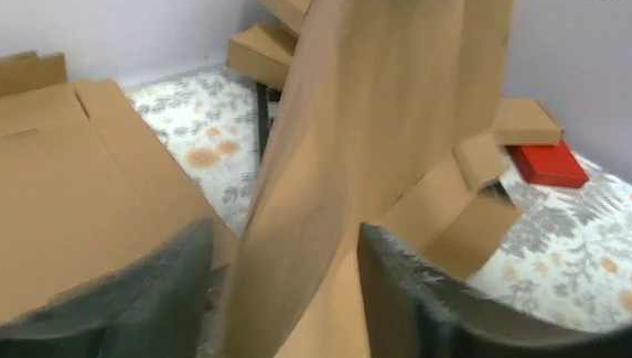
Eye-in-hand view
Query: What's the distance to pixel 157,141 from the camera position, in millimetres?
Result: 581mm
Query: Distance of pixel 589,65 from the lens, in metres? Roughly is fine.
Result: 0.72m
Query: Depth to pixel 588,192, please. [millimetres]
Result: 686mm
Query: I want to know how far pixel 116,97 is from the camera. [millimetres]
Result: 634mm
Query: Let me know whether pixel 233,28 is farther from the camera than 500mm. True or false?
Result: true
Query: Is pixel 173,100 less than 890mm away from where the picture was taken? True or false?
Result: true
